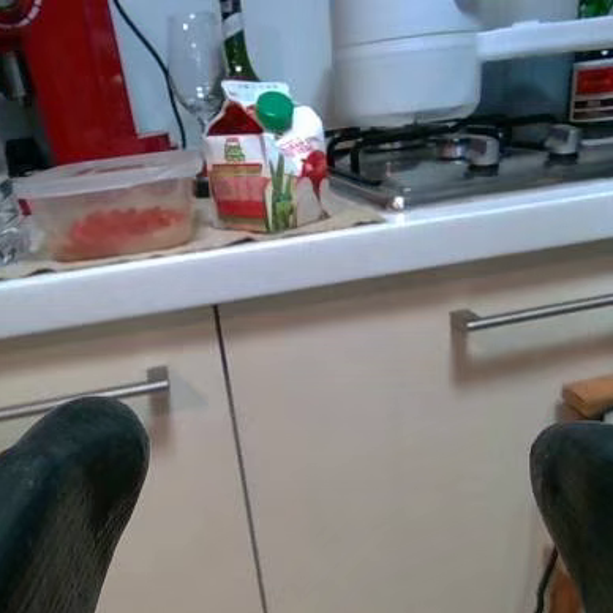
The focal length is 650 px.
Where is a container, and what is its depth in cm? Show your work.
Position in the image: (117, 206)
Edge pixels: (33, 219), (194, 196)
Apparent size = √((194 - 33)² + (219 - 196)²) = 163 px
Actual size ≈ 11.2 cm
Distance = focal length × actual size / apparent size = 650 × 11.2 / 163 = 44.7 cm
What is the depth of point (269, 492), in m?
0.54
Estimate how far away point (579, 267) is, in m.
0.52
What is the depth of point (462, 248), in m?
0.48
